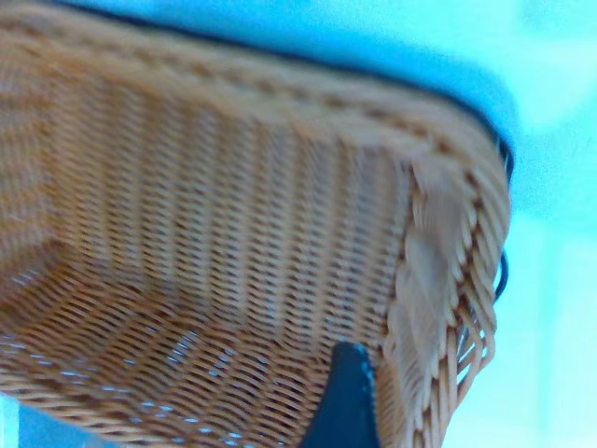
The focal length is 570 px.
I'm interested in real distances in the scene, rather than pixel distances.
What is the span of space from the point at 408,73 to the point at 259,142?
0.299 ft

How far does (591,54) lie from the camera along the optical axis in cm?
29.5

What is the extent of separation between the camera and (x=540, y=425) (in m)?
0.37

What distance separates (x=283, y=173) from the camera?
33.2cm

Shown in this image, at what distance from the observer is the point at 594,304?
0.34 meters

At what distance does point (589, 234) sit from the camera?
0.32 metres

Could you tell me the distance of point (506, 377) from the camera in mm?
368

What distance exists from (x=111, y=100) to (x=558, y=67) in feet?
0.85

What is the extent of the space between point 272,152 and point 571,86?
163 millimetres

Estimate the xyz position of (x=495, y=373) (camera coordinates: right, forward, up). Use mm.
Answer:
(128, 364, -92)

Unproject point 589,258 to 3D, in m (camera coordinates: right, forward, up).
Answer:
(0.170, 0.331, -0.017)

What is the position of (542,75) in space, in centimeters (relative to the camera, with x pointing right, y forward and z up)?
(13.0, 30.0, 8.1)

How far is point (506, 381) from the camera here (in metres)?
0.36

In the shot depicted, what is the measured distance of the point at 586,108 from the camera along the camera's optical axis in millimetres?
299

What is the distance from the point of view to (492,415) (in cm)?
37.8
